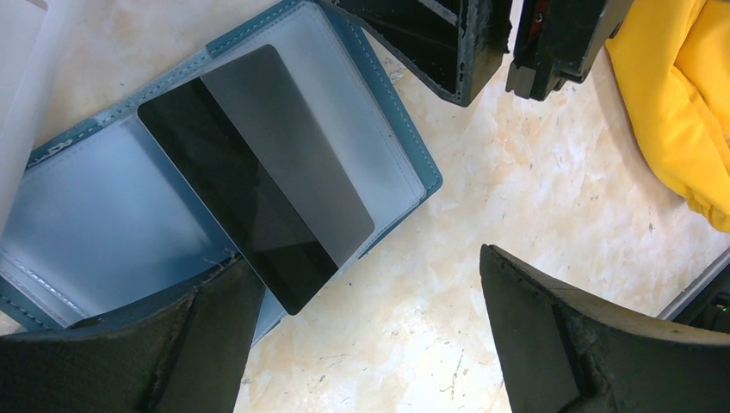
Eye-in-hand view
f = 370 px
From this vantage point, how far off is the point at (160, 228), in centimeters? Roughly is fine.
13
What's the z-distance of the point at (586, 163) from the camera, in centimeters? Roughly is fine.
24
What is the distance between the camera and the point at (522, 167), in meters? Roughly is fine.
0.21
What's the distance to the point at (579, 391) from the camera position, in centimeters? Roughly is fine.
8
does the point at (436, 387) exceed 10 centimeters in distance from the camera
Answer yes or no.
yes
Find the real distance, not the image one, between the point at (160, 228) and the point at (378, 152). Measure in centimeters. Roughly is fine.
9
